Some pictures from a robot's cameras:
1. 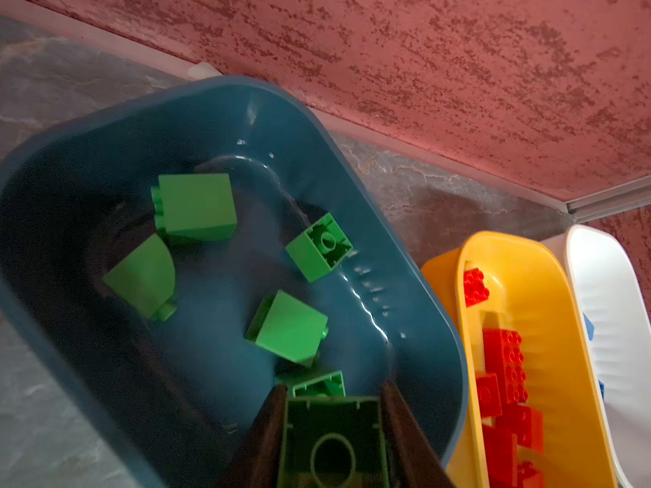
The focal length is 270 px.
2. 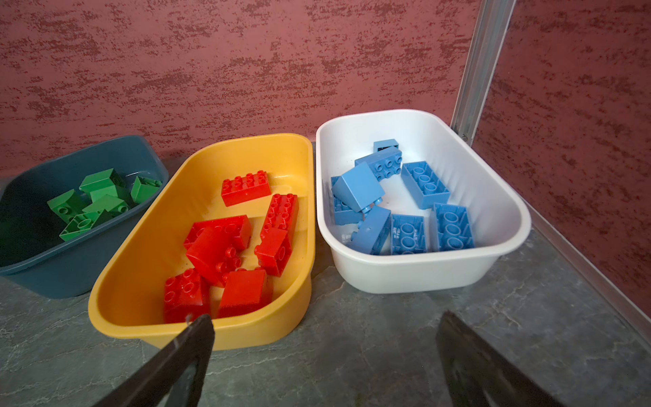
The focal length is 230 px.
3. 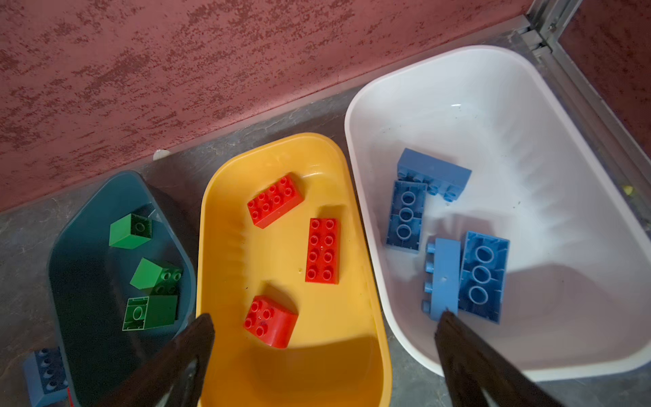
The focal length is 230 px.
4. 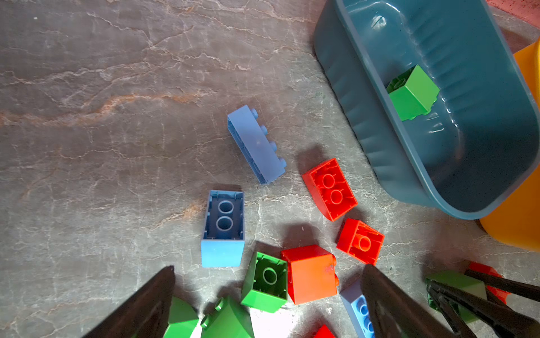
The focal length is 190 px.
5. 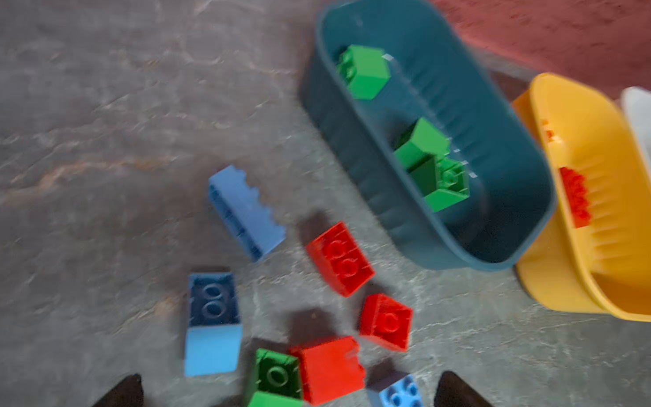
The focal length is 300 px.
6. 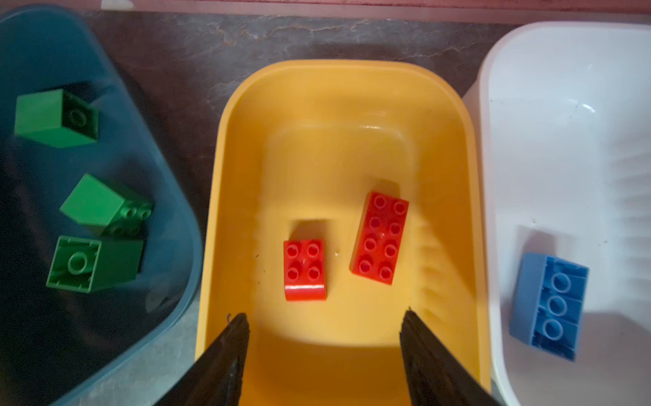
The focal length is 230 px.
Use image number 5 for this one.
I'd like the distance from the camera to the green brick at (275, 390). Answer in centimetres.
18.3 centimetres.
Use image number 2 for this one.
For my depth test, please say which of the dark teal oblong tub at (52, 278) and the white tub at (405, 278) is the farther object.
The dark teal oblong tub.
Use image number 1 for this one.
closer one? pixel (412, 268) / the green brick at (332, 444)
The green brick at (332, 444).
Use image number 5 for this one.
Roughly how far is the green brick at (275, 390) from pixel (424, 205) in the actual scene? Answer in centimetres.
15.5 centimetres.
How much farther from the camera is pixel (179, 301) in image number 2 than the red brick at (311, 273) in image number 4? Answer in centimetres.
3.9 centimetres.
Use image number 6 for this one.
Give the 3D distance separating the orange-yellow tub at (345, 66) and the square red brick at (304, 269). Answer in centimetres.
13.9 centimetres.
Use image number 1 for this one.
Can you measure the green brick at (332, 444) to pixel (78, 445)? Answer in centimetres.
15.1 centimetres.
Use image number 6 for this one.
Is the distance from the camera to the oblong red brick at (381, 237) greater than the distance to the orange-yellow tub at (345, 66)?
Yes.
